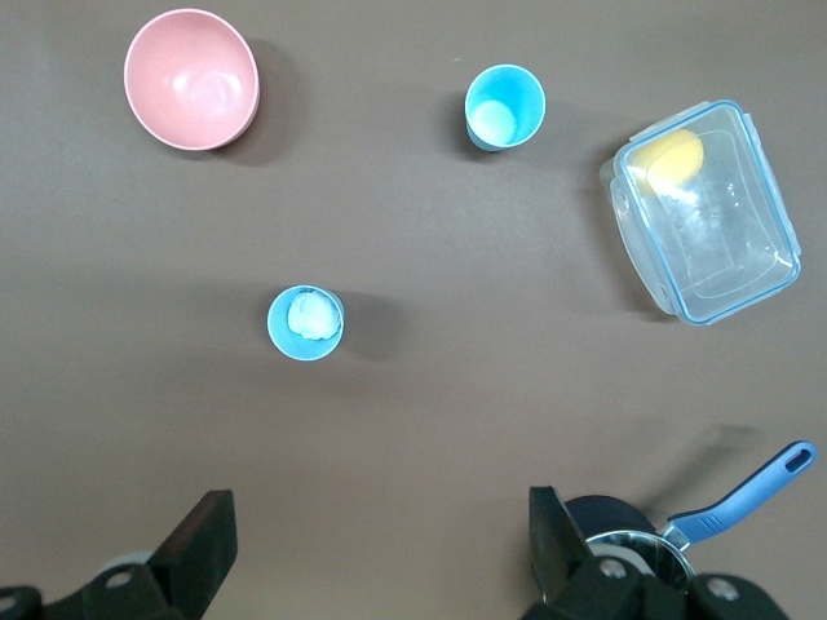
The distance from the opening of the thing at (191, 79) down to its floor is 44 mm.
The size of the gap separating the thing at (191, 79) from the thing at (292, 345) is 169 mm.
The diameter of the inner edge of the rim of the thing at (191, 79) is 124 mm.
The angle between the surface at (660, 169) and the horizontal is 10°.
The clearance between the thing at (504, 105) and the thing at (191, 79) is 212 mm.
